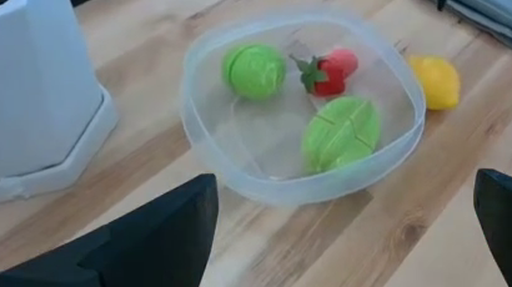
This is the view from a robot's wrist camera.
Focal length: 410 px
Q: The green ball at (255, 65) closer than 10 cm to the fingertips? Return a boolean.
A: False
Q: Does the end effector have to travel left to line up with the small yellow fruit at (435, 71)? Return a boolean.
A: False
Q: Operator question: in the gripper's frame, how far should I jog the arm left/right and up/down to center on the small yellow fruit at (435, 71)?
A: Right by 9.7 cm; down by 2.4 cm
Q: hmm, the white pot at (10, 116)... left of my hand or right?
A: left
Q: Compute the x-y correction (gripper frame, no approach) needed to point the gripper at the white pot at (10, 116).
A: Left by 18.9 cm; down by 2.5 cm
